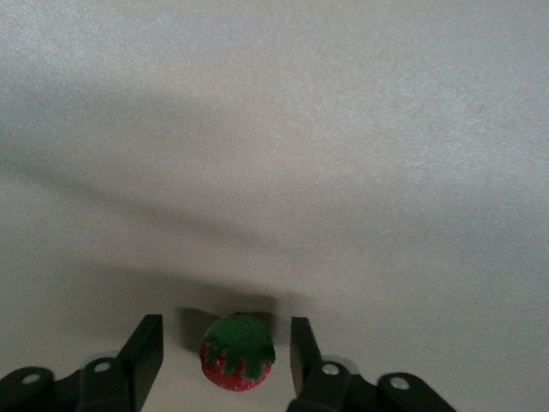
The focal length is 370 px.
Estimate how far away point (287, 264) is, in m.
0.16
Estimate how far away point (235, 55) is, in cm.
14.1
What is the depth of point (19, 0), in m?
0.14
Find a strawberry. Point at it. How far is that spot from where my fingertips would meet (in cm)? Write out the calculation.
Where the fingertips would meet: at (226, 348), depth ≈ 16.4 cm
Strawberry: at (237, 351), depth ≈ 14.7 cm
Ahead = object depth - fingertip depth = 14.7 - 16.4 = -1.7 cm
Right of the fingertips ≈ 0.6 cm
Down from the fingertips ≈ -0.5 cm
Straight-line distance = √(ahead² + right² + down²) = √((-1.7)² + 0.6² + (-0.5)²) = 1.9 cm
